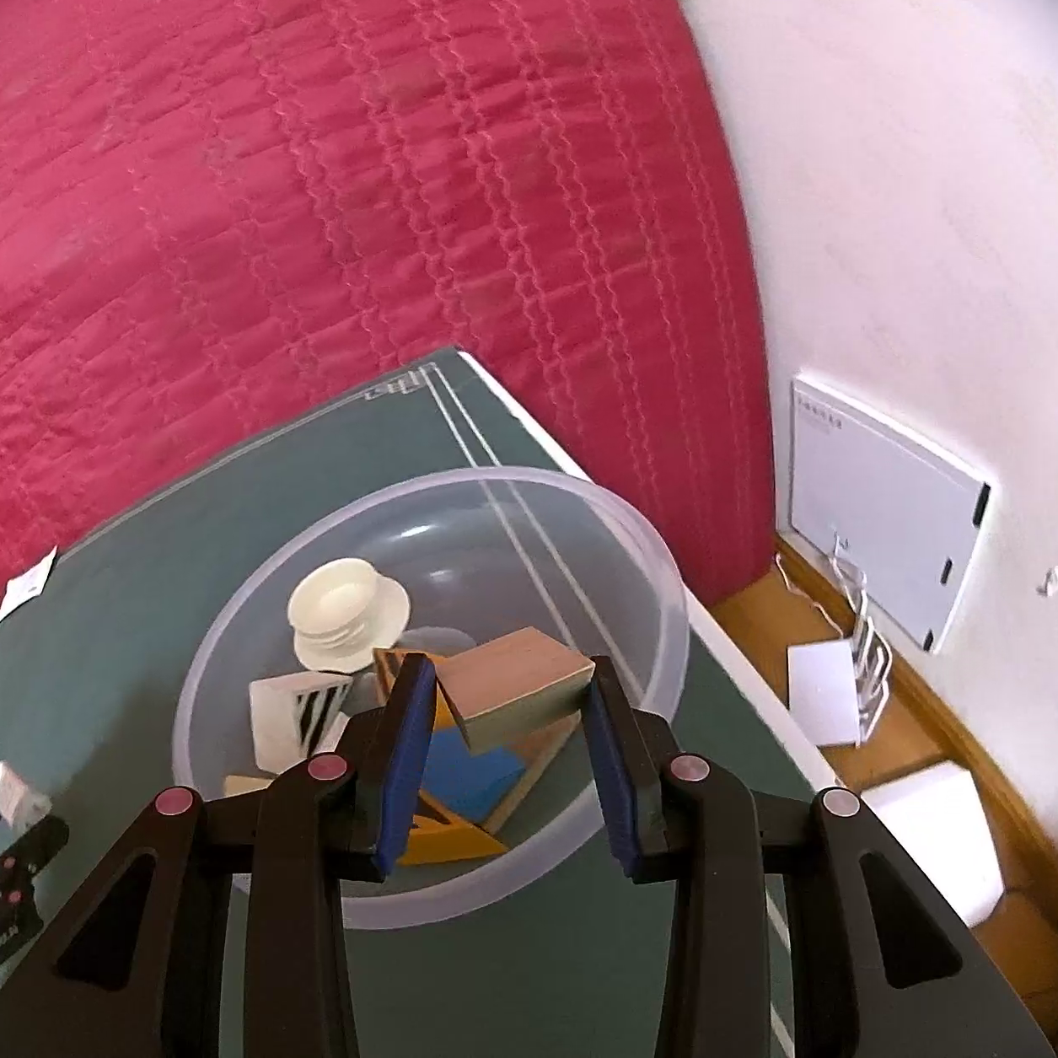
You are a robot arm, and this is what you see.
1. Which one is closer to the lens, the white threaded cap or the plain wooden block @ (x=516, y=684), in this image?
the plain wooden block
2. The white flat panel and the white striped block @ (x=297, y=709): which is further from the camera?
the white flat panel
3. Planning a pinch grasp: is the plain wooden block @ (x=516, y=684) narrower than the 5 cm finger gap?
yep
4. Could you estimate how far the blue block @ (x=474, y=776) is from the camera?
14.6 cm
